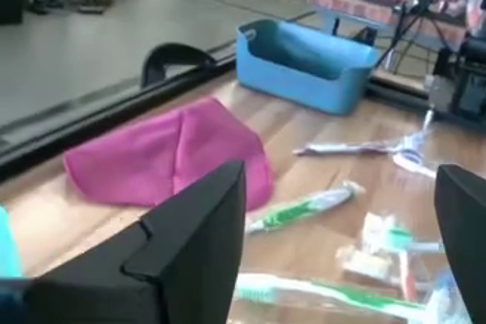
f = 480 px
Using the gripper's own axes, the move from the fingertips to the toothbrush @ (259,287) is 39 mm left, 170 mm down and 169 mm forward.
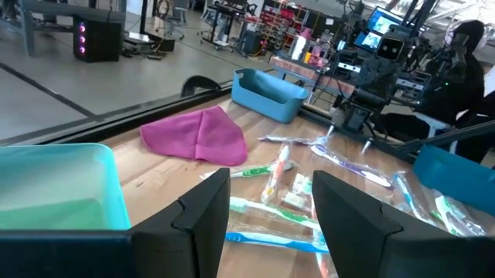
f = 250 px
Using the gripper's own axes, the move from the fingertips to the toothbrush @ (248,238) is 11 mm left, 147 mm down and 137 mm forward.
